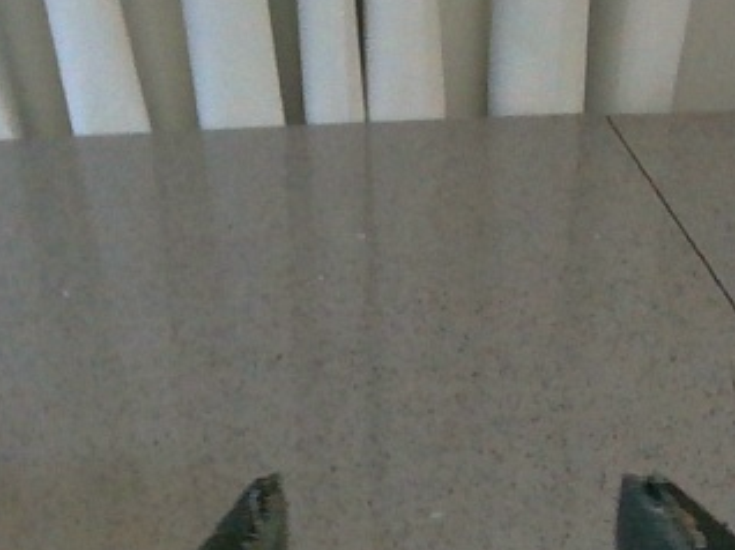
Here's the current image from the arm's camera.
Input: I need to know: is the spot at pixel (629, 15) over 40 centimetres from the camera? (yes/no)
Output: Yes.
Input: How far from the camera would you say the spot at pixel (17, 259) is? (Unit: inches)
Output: 21.7 inches.
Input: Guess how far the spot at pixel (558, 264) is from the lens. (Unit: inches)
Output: 20.8 inches.
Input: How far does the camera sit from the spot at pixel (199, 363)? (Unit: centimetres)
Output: 45.3 centimetres.
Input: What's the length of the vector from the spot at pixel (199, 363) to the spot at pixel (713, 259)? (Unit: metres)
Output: 0.294 metres.
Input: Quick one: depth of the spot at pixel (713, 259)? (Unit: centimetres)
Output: 52.8 centimetres.
